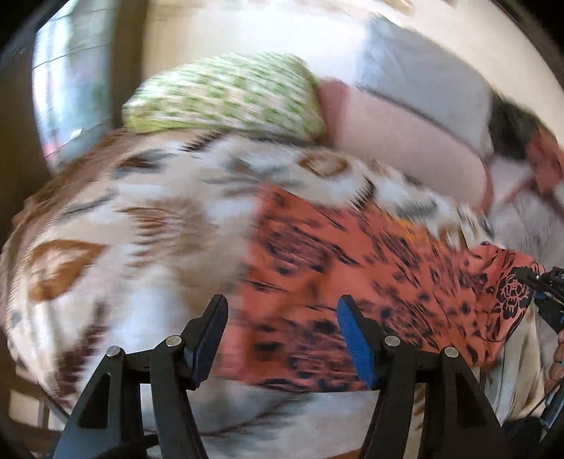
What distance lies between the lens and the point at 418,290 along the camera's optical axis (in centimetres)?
24.0

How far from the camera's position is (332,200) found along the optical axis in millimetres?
382

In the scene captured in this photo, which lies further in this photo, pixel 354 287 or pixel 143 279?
pixel 354 287

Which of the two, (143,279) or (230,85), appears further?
(230,85)

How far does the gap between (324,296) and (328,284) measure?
1.7 centimetres

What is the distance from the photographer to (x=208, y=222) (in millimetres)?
274

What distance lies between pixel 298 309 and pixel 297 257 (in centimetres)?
5.9

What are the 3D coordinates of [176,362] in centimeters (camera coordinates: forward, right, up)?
(6.2, -3.8, -4.3)

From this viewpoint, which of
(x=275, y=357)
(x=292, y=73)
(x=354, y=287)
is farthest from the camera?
(x=292, y=73)

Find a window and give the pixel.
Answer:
(71, 81)

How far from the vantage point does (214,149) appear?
1.384ft

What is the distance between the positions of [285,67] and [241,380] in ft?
2.145

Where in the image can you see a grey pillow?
[423,77]

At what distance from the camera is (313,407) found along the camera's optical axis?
15.0 cm

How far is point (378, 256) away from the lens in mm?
264

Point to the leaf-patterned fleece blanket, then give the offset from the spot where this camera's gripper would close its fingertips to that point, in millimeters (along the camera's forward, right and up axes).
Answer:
(123, 229), offset (103, -213, 52)

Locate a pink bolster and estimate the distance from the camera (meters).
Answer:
[398,141], 0.555 meters

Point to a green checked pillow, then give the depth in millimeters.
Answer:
[225,95], 407 millimeters

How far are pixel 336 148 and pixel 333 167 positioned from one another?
16.8 cm

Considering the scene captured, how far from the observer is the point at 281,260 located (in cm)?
22.6

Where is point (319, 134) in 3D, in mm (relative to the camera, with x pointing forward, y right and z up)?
(584, 114, 322)

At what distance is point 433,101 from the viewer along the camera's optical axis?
514mm
